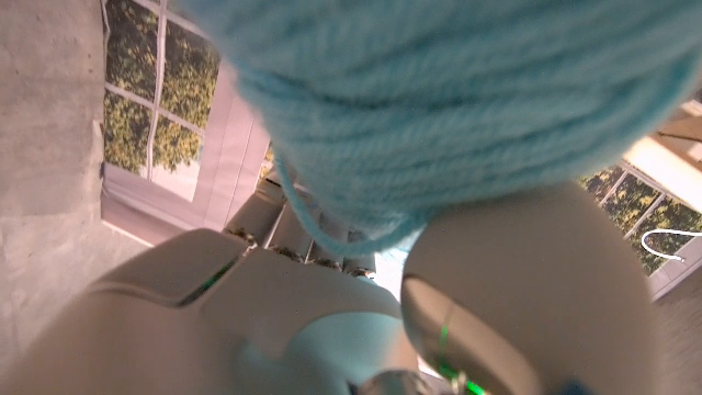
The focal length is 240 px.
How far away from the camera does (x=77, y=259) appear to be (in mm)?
810

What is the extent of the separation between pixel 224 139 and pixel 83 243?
0.645m

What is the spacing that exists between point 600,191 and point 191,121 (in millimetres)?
1068

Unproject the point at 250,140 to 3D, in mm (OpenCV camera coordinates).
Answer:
(-268, -154, 626)

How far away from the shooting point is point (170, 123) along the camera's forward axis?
620mm

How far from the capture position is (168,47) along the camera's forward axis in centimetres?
55.4

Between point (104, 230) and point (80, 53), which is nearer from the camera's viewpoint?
point (80, 53)

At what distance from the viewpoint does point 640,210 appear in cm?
65.2

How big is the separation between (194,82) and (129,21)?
0.530ft

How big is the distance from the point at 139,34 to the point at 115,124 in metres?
0.227

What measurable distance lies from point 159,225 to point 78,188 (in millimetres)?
226

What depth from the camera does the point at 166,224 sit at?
744mm

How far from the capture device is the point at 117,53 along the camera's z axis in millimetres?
563

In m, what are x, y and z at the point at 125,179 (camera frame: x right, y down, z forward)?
(-0.655, -0.070, 0.695)

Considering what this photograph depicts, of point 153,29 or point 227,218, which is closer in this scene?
point 153,29

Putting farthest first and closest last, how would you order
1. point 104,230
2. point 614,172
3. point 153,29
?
point 104,230 → point 614,172 → point 153,29

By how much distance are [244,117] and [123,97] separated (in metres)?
0.300

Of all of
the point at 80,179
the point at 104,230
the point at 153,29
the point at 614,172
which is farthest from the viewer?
the point at 104,230

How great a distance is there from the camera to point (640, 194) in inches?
25.17

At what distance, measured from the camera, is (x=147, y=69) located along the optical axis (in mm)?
574

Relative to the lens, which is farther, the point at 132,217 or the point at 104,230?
the point at 104,230

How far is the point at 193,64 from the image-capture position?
565 mm

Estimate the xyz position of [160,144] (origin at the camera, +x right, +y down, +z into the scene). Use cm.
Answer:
(-51.3, -15.1, 64.4)
